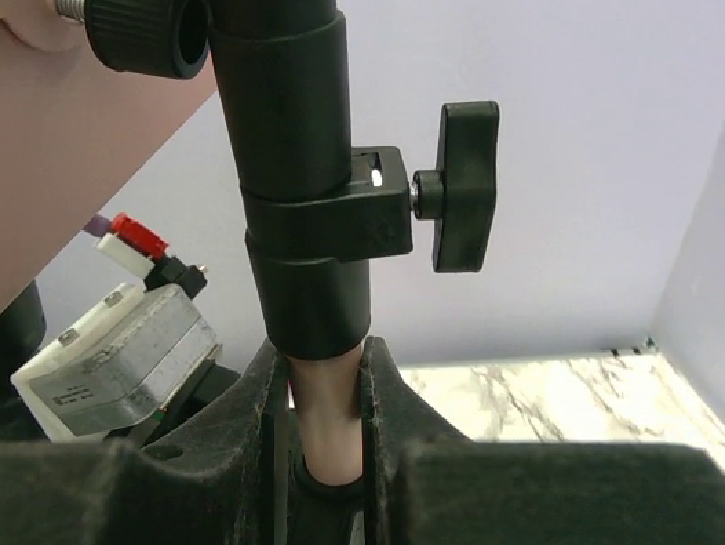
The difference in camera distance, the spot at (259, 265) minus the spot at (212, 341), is -2.9 inches.
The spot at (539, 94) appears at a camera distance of 21.4 inches.
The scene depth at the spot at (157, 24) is 3.8 inches.
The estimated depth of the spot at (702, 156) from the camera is 23.6 inches.
